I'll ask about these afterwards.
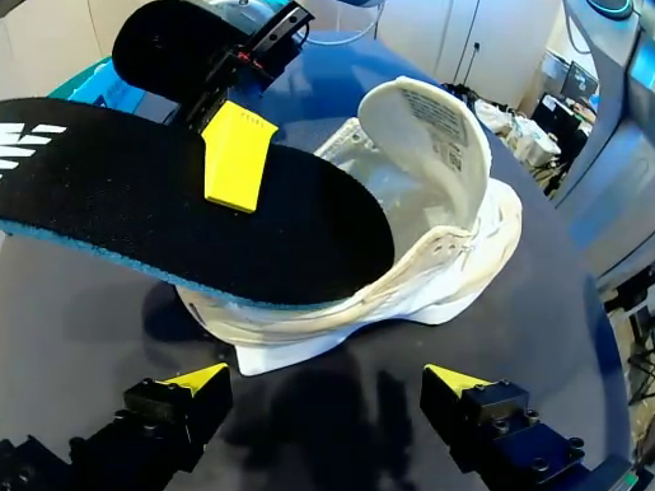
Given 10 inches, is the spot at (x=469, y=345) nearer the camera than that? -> yes
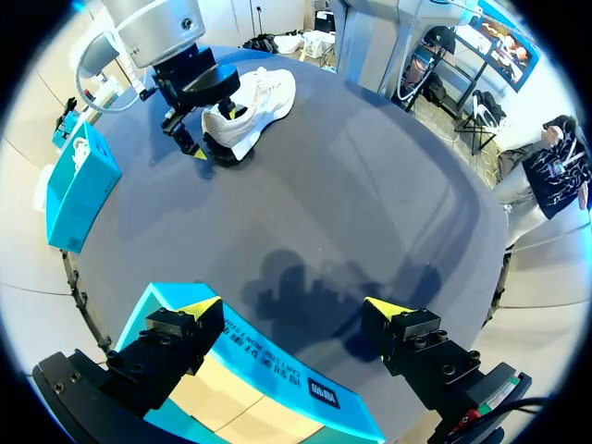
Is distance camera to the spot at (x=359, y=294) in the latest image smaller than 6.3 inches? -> no
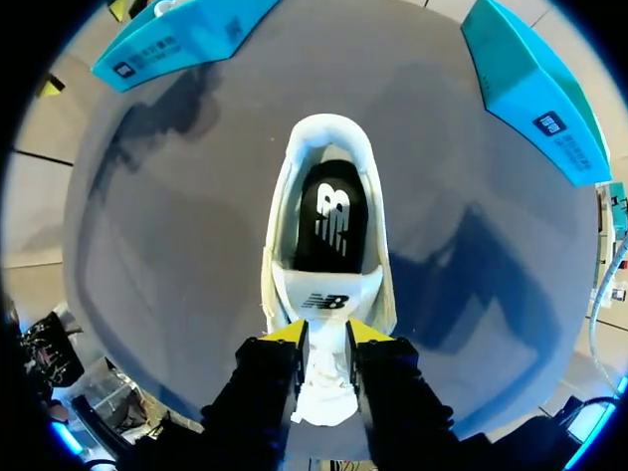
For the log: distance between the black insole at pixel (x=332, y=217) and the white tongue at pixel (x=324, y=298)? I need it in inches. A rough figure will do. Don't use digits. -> three inches
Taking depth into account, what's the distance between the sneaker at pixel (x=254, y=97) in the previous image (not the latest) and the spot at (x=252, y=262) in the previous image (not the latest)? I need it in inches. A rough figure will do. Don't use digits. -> twelve inches
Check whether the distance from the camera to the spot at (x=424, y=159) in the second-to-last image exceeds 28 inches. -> no
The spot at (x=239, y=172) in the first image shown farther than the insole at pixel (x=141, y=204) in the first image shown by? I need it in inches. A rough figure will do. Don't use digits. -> one inch
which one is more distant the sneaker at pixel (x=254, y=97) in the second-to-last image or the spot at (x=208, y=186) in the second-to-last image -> the spot at (x=208, y=186) in the second-to-last image
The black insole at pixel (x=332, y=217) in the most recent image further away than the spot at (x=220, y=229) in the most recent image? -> no
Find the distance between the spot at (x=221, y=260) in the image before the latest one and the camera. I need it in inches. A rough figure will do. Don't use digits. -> thirteen inches
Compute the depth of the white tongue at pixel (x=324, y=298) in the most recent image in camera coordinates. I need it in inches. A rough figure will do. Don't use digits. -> five inches
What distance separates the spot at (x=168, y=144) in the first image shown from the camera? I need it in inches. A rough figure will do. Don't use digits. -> three inches
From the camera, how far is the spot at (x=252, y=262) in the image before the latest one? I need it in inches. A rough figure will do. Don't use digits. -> thirteen inches
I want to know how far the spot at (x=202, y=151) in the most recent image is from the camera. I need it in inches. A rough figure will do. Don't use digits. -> nine inches
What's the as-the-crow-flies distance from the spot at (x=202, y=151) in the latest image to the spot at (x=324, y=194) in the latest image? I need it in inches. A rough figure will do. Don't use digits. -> seven inches
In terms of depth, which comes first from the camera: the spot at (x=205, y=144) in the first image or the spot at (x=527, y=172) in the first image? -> the spot at (x=205, y=144) in the first image
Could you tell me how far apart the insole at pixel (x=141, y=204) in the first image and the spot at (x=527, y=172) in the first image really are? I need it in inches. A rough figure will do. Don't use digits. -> eighteen inches
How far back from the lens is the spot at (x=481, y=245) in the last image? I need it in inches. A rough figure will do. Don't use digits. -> eight inches
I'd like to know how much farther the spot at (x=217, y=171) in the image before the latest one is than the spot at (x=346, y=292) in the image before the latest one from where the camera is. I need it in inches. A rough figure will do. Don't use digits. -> two inches
